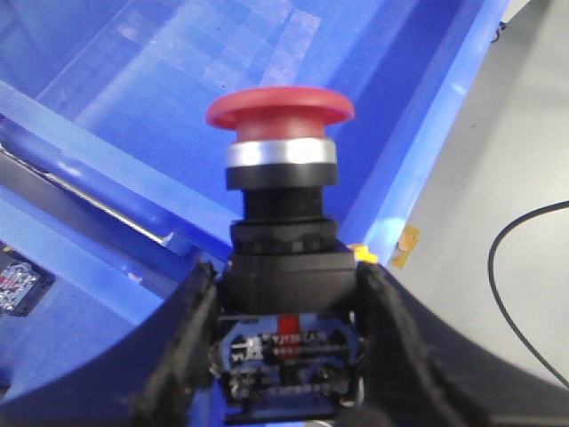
farther of the point at (228,351) and the point at (251,46) = the point at (251,46)
deeper object, the point at (208,94) vs the point at (149,376) = the point at (208,94)
direct distance the point at (149,376)–the point at (327,296) = 5 centimeters
farther one between the point at (94,115) and the point at (327,296) = the point at (94,115)
sensor-to-point at (368,352) distance = 10 centimeters
